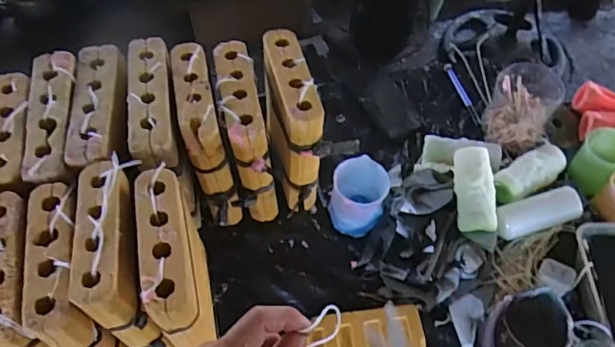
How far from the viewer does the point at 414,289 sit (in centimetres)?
65.4

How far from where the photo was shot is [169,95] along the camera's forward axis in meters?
0.608

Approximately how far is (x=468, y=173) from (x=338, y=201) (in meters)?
0.177

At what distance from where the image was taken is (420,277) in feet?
2.144

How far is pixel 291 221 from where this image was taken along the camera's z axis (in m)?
0.732

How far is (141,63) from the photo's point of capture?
0.637 m

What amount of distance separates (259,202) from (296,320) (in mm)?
344

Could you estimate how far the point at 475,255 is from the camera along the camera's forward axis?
0.674m

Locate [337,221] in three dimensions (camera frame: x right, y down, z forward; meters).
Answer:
(0.043, 0.069, 0.725)

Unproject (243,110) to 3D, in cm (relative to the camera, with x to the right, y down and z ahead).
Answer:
(-7.5, -7.4, 59.7)

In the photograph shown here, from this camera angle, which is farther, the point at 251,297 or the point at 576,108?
the point at 576,108

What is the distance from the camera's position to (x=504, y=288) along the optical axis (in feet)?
2.134

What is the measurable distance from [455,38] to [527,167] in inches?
52.61

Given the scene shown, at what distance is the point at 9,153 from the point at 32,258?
0.470 ft

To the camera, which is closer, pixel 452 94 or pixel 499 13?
pixel 452 94

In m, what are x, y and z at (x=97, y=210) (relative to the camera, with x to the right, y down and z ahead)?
(-0.215, 0.037, 0.518)

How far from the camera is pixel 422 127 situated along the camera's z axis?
0.821 metres

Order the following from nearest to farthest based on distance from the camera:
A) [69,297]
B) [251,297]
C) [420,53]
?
[69,297]
[251,297]
[420,53]

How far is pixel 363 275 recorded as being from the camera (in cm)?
69.0

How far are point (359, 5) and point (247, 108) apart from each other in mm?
1112

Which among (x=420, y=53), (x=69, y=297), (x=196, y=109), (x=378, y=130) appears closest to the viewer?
(x=69, y=297)

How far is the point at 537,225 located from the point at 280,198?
0.358 meters

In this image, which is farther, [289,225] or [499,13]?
[499,13]
